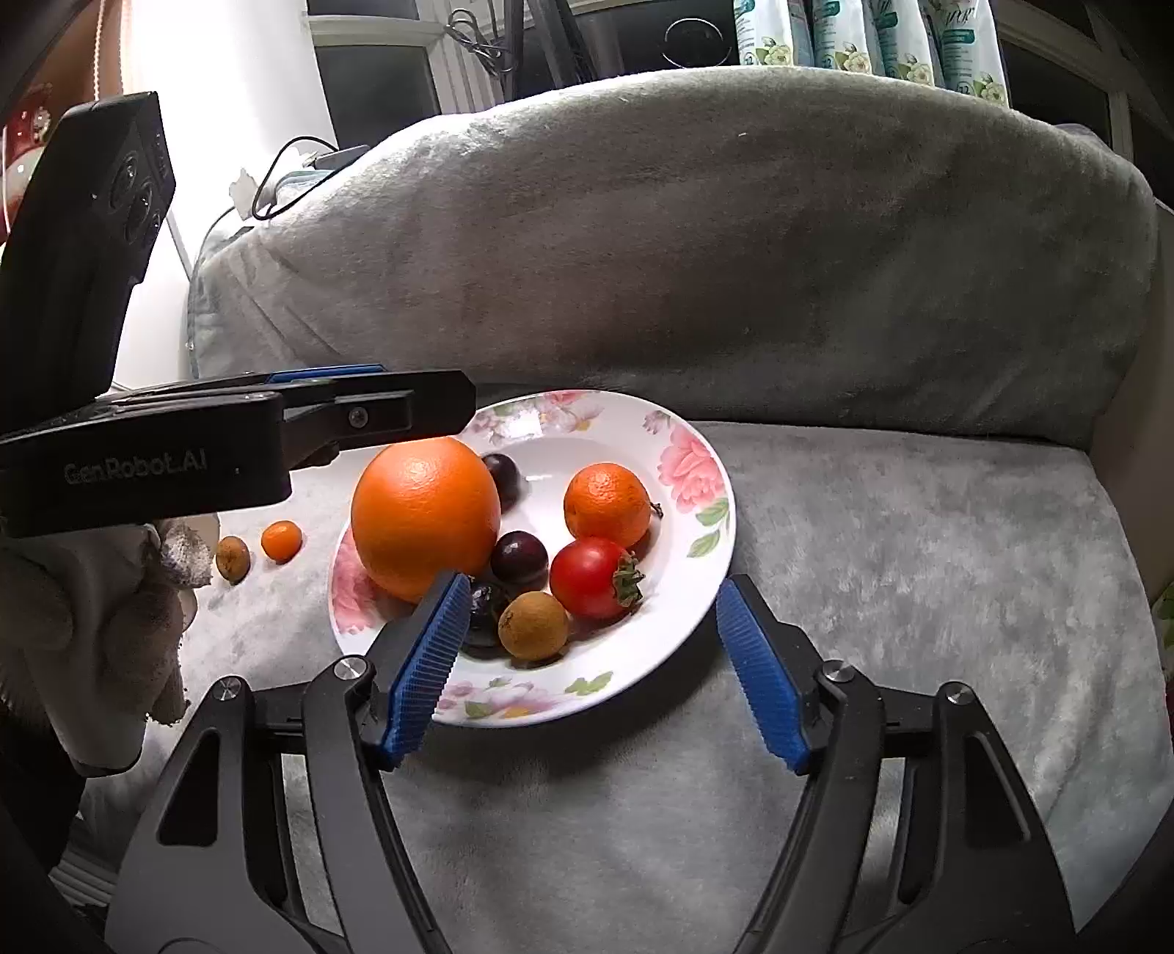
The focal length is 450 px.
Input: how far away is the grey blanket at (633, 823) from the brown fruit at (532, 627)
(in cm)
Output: 7.6 cm.
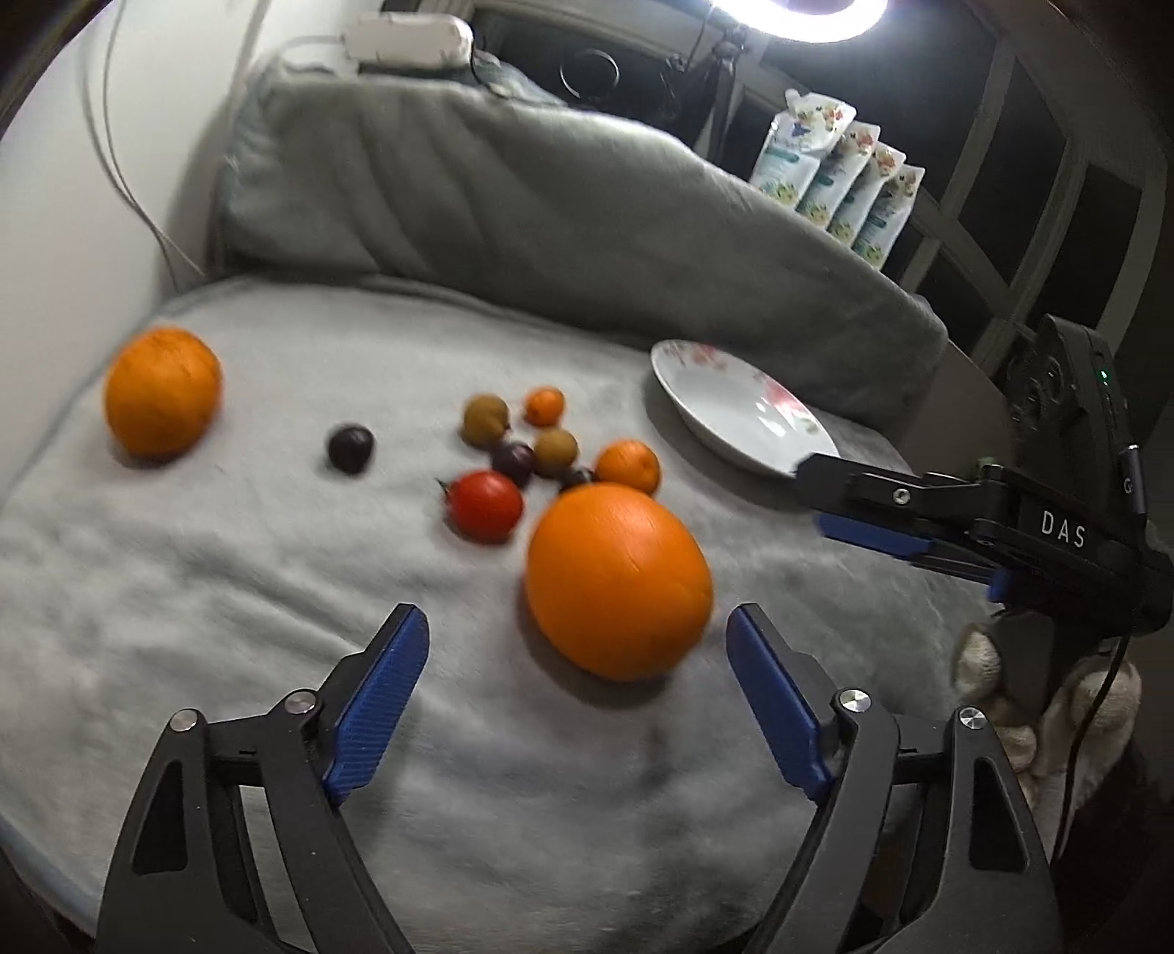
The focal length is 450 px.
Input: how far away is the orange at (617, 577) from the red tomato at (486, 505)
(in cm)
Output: 7.1 cm.
